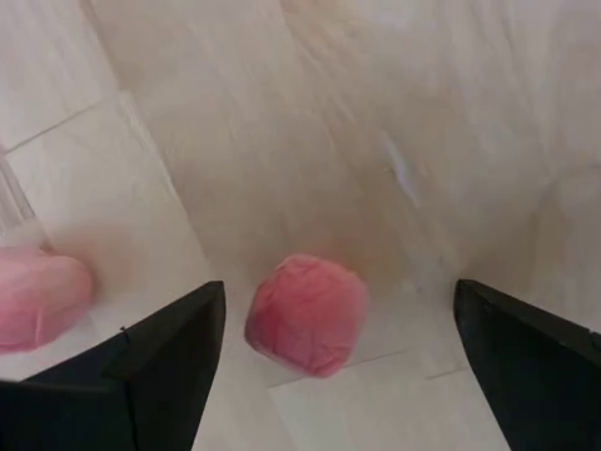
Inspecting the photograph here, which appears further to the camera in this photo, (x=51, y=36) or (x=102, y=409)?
(x=51, y=36)

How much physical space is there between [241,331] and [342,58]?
0.083m

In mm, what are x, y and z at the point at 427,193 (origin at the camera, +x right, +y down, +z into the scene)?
(33, -8, 107)

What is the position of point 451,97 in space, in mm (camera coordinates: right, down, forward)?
(37, -32, 100)

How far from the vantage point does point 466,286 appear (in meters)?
0.100

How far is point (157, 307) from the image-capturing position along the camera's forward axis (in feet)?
0.420

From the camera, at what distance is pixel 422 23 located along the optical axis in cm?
9.8

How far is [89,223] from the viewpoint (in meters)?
0.125

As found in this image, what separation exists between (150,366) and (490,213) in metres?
0.088

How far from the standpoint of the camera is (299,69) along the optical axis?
0.344 ft

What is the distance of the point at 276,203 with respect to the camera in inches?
4.48

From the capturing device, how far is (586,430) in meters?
0.063

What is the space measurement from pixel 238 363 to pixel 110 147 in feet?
0.251

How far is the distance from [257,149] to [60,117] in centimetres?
6.0

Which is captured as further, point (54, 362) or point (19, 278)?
point (54, 362)

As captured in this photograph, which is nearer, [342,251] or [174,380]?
[174,380]

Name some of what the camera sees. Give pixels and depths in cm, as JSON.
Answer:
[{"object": "pink round fruit", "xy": [307, 313], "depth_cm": 9.9}]

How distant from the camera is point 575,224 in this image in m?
0.103
